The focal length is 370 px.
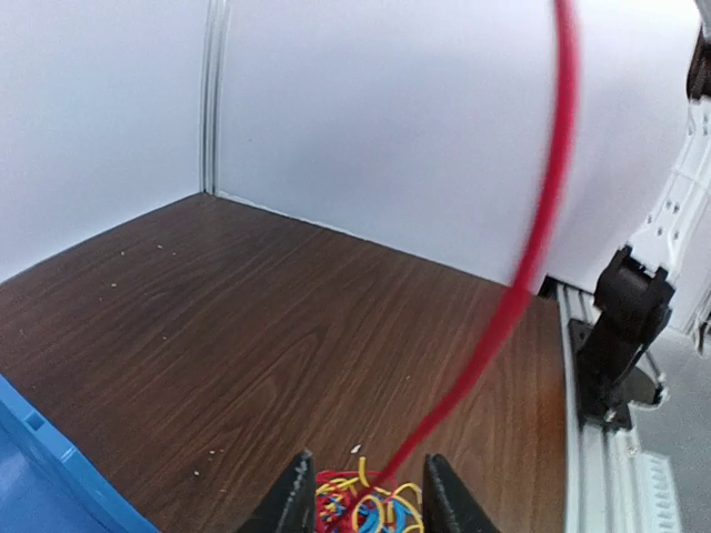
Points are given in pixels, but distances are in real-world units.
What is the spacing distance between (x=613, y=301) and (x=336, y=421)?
0.968 ft

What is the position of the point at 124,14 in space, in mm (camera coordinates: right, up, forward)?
(-389, 426, 415)

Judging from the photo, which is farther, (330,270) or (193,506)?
(330,270)

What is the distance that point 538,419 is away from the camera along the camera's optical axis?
1.056ft

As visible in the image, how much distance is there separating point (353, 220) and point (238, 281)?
28.4 cm

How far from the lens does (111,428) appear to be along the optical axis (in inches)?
9.53

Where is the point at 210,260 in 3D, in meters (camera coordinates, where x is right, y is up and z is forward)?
(-0.215, 0.024, 0.490)

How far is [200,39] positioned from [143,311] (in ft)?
1.824

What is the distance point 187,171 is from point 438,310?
579mm

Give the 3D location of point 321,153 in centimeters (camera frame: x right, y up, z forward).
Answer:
(-7.8, 22.3, 64.5)

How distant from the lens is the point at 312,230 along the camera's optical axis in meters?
0.619

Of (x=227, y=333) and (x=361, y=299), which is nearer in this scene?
(x=227, y=333)

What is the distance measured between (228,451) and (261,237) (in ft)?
1.247

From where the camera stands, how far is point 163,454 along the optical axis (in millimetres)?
236

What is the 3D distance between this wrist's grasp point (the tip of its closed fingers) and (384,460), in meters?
0.200

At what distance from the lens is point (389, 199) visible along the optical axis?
2.076 feet

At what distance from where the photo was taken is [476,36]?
0.465 meters

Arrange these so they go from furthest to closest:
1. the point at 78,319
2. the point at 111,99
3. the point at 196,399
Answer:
the point at 111,99, the point at 78,319, the point at 196,399

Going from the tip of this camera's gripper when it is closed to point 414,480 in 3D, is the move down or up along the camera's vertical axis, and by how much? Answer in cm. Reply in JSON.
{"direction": "down", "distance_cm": 10.2}

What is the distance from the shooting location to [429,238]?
0.634 m

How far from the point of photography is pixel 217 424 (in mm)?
273

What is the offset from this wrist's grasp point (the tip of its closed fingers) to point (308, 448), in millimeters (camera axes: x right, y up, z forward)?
(-46, -80, 178)

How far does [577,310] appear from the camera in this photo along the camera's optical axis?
51.4 centimetres

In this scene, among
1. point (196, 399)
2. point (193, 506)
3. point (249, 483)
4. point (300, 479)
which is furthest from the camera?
point (196, 399)

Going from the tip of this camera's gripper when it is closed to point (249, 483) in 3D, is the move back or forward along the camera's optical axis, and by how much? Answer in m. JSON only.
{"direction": "forward", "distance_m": 0.140}

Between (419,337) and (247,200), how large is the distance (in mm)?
519

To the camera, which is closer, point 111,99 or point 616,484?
point 616,484
